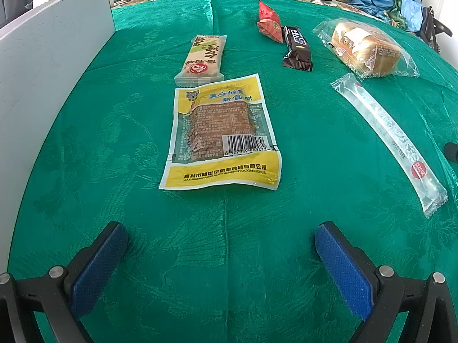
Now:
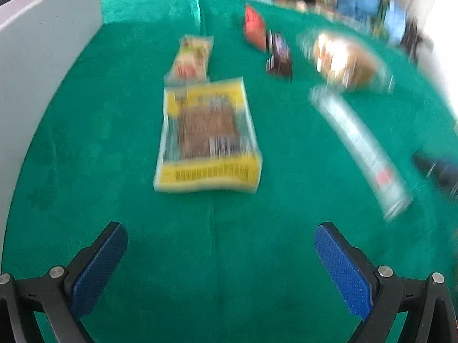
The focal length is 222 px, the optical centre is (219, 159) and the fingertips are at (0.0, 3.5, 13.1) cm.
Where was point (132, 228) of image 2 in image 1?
[137, 232]
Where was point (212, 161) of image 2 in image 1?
[225, 161]
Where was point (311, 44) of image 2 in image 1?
[329, 35]
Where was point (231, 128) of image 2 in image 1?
[246, 124]
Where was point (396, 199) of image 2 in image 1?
[433, 194]
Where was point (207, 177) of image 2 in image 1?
[219, 178]
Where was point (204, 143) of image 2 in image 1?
[216, 142]
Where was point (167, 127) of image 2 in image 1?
[178, 126]
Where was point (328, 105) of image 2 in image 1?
[352, 95]
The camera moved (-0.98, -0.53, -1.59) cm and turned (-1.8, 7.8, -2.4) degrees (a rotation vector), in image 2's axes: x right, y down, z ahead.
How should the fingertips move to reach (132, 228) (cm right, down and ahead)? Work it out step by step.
Match in image 1: (137, 232)
Lens distortion: noticeable, but triangulation still works here
Corrected for the turn = (137, 232) rotated by (1.8, -7.8, 2.4) degrees = (99, 224)
Shift in x = 99 - 132 = -33 px
Pixels from centre = 99 - 219 = -120 px
Depth = (focal length * move right - pixels from centre * move ahead) / shift = (222 * (-0.98) - (-120) * (-1.59)) / (-33) = (-217.56 - 190.8) / (-33) = -408.36 / (-33) = 12.4 cm
Right of the camera ~ -5.3 cm
Down from the camera ~ 4.2 cm
From the fingertips = (right, down, depth) - fingertips = (-5.3, 4.2, 12.4) - (0.0, 3.5, 13.1) = (-5.3, 0.7, -0.7) cm
Between the fingers? no
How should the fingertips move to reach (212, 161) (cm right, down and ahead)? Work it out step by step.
Match in image 1: (225, 161)
Lens distortion: small
Corrected for the turn = (225, 161) rotated by (1.8, -7.8, 2.4) degrees = (195, 154)
Shift in x = 195 - 212 = -17 px
Pixels from centre = 195 - 219 = -24 px
Depth = (focal length * move right - pixels from centre * move ahead) / shift = (222 * (-0.98) - (-24) * (-1.59)) / (-17) = (-217.56 - 38.16) / (-17) = -255.72 / (-17) = 15.0 cm
Right of the camera = (x - centre x) * depth / focal length = (212 - 219) * 15.0 / 222 = -0.5 cm
Down from the camera = (y - centre y) * depth / focal length = (161 - 159) * 15.0 / 222 = 0.1 cm
From the fingertips = (right, down, depth) - fingertips = (-0.5, 0.1, 15.0) - (0.0, 3.5, 13.1) = (-0.5, -3.4, 1.9) cm
Between the fingers? no
